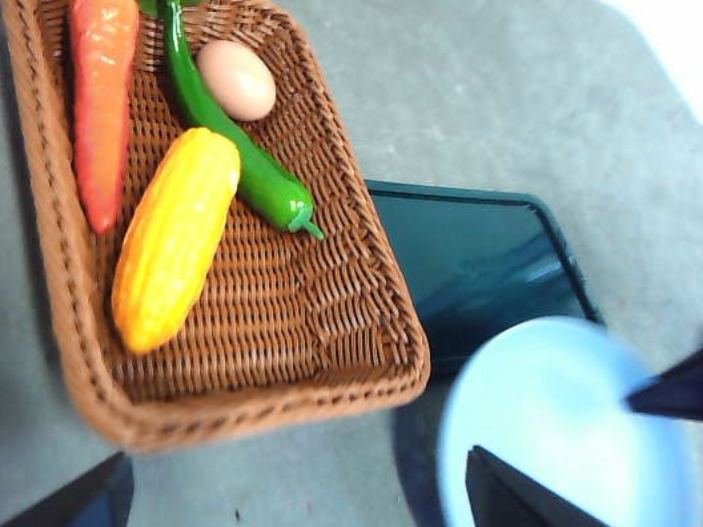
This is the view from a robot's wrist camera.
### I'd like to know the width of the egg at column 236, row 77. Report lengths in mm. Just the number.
41

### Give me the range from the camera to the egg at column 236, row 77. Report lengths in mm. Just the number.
397

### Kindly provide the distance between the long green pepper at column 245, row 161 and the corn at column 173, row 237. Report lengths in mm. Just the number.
97

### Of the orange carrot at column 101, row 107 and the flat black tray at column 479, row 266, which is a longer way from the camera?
flat black tray

